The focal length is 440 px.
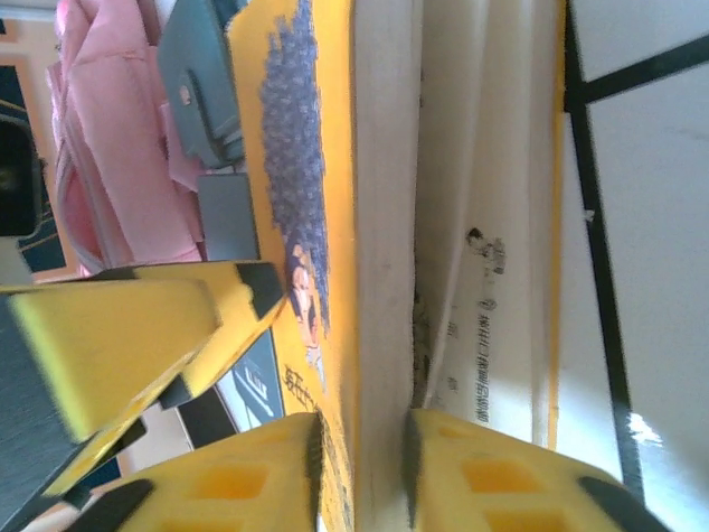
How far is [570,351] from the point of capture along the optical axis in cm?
9.3

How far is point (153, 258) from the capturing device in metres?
0.29

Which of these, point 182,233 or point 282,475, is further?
point 182,233

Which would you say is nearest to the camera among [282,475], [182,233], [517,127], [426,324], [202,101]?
[282,475]

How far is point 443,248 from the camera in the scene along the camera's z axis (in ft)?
0.37

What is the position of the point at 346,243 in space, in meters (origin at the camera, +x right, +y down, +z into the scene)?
(-0.002, -0.004, 0.085)

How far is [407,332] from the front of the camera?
9.1 cm

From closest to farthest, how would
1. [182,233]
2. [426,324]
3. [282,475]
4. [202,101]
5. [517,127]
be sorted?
[282,475] → [517,127] → [426,324] → [202,101] → [182,233]

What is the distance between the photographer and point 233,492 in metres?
0.07

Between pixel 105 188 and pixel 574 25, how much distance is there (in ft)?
0.95

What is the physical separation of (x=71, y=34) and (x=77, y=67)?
58 millimetres

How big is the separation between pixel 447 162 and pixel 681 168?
0.05m

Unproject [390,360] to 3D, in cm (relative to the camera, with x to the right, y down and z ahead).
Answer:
(0.7, 1.9, 8.9)

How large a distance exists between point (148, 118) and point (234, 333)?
17.9cm

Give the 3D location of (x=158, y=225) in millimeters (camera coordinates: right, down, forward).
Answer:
(-128, -26, 286)

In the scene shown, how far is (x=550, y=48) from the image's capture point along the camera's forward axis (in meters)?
0.08

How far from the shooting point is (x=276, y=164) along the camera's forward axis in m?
0.15

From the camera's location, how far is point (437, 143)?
0.11 meters

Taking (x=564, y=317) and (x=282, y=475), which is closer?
(x=282, y=475)

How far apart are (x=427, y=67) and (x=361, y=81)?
3.4 centimetres

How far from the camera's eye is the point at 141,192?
27.6cm

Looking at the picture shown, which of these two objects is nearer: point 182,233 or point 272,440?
point 272,440

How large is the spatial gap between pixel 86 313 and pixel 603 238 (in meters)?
0.11
